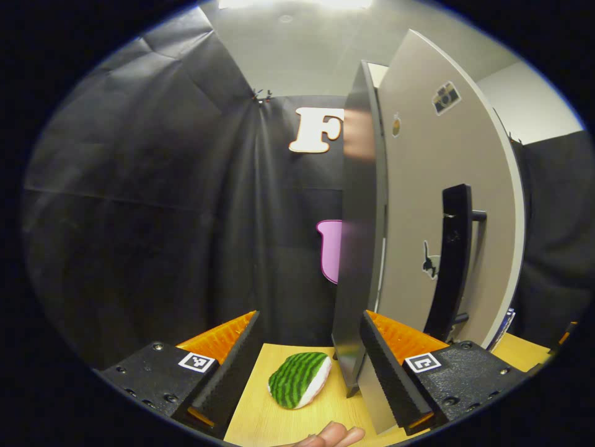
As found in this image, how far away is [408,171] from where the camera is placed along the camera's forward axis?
0.821 ft

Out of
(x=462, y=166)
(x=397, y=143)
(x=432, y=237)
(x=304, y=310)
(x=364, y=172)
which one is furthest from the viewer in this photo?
(x=304, y=310)

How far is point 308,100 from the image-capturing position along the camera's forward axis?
2.942 feet

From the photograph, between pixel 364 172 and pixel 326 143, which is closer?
pixel 364 172

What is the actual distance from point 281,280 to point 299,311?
185mm

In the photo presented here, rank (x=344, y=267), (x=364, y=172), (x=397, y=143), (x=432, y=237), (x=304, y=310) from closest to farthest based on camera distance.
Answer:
(x=432, y=237) → (x=397, y=143) → (x=364, y=172) → (x=344, y=267) → (x=304, y=310)

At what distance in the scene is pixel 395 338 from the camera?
0.090 metres

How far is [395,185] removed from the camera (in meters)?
0.298

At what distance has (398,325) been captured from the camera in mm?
105

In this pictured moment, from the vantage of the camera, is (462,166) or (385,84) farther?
(385,84)

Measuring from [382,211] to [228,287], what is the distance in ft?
2.235

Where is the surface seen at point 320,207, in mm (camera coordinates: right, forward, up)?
(96, 839, 77)

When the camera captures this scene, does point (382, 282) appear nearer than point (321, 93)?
Yes

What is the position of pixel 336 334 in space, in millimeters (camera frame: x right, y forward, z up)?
(127, 565, -428)

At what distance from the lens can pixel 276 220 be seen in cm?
87.3

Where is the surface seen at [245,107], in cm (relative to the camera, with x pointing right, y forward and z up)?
(-27.0, 80.1, 65.4)

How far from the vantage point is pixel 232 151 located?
777mm

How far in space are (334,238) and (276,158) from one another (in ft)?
1.666

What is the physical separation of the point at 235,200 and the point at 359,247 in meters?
0.578

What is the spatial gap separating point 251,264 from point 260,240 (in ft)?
0.420

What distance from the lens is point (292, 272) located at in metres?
0.843

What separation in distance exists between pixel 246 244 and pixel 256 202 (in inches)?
8.83

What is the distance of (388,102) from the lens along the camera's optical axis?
29.0 centimetres
